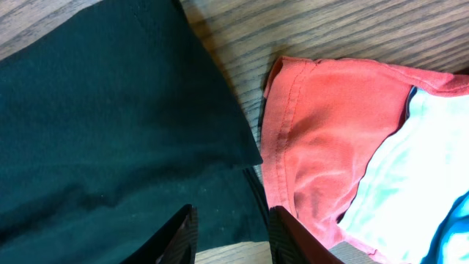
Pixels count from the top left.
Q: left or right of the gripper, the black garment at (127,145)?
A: left
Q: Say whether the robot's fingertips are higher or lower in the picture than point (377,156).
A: lower
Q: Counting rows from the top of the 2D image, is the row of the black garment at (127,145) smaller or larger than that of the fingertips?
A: smaller
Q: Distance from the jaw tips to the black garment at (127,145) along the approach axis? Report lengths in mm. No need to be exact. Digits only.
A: 69
